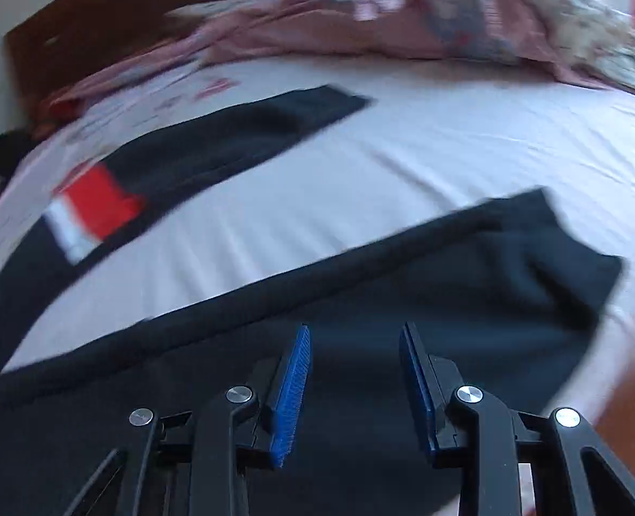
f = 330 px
1. Give me the depth of the spot at <178, 128>. A rough figure will do.
I'd estimate 405 mm.
2. I wonder if the spot at <284, 489> is further away from the camera than the spot at <423, 188>. Yes or no?
No
3. Work out how far the spot at <424, 134> is from the camera's viewpoint. A rough figure will do.
Close to 326 mm.
